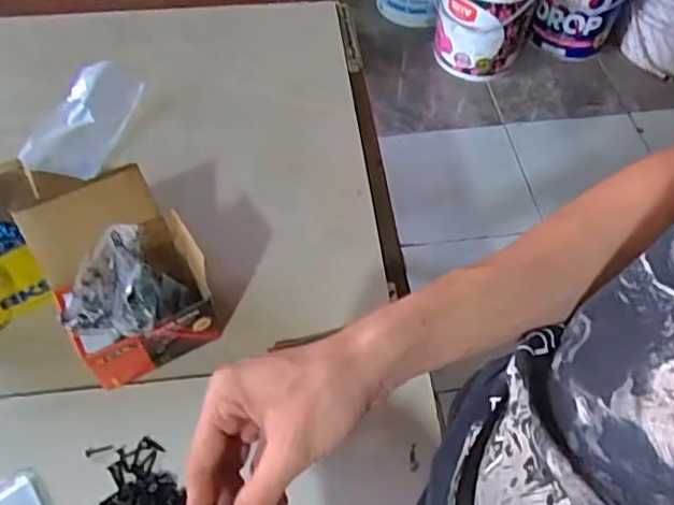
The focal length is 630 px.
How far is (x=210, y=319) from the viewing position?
62.1 centimetres

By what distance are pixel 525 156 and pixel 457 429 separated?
1.497m

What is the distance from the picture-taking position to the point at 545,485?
0.271m

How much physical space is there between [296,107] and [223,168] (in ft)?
0.417

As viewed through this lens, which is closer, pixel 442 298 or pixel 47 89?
pixel 442 298

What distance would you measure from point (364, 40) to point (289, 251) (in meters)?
1.555

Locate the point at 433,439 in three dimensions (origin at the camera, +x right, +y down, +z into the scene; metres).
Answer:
(0.090, 0.175, 0.588)

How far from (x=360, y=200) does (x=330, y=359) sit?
1.511 feet

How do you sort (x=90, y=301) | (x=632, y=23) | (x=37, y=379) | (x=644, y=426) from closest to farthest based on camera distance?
(x=644, y=426) → (x=90, y=301) → (x=37, y=379) → (x=632, y=23)

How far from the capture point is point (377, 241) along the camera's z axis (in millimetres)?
744

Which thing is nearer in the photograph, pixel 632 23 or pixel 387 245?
pixel 387 245

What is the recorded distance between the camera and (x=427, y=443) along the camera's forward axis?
1.927ft

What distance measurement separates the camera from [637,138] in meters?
1.894

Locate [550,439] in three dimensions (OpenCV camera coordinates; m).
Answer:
(0.090, 0.079, 0.264)

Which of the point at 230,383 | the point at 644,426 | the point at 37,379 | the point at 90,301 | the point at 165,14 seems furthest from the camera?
the point at 165,14

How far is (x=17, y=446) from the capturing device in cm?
59.5

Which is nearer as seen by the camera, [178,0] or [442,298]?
[442,298]

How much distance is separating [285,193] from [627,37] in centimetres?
171.3

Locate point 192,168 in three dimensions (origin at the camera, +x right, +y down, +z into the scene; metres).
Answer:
(-0.176, -0.103, 0.783)

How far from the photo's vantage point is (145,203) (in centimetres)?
61.2

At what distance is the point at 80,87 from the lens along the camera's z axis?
86.3cm

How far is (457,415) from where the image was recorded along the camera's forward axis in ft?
1.449

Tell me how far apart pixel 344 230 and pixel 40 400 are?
36.3cm
